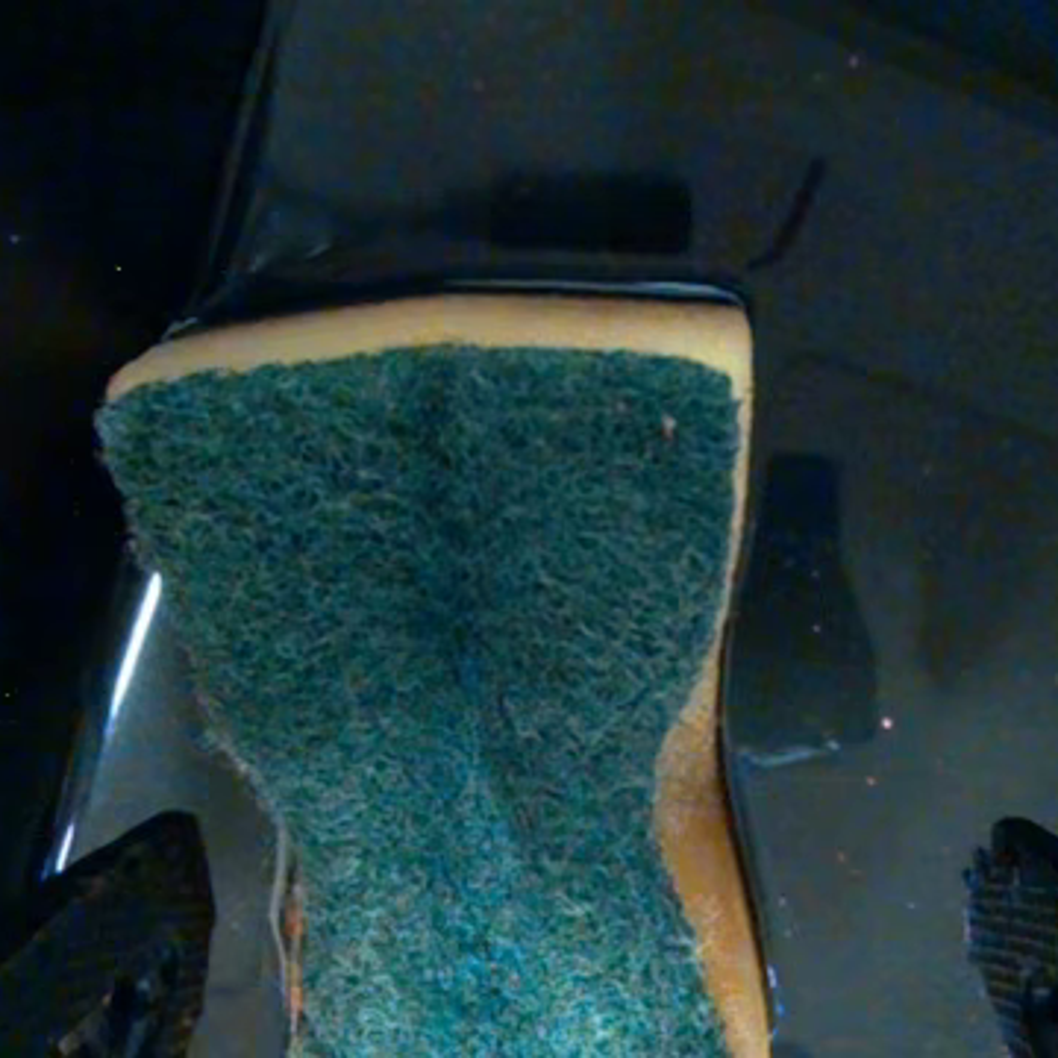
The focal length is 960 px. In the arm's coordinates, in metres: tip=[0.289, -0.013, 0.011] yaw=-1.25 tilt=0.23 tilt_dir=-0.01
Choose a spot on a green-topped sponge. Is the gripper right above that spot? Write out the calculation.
Green-topped sponge: pixel (454, 677)
Where the gripper would land: (582, 868)
Offset right in the image ≈ -0.012 m
Offset up in the image ≈ 0.022 m
Image right, in the arm's axes = (cos(yaw), sin(yaw)) = (cos(-1.25), sin(-1.25)) = (0.315, -0.949)
Image up, in the arm's axes = (-sin(yaw), cos(yaw)) = (0.949, 0.315)
Move = offset right × image right + offset up × image up = -0.012 × (0.315, -0.949) + 0.022 × (0.949, 0.315) = (0.017, 0.018) m
Goal = tip + move = (0.289, -0.013) + (0.017, 0.018) = (0.306, 0.005) m
Distance to move = √(0.017² + 0.018²) = 0.025 m
Lined up (within 0.02 m)? 0.025 ≥ 0.02, so no
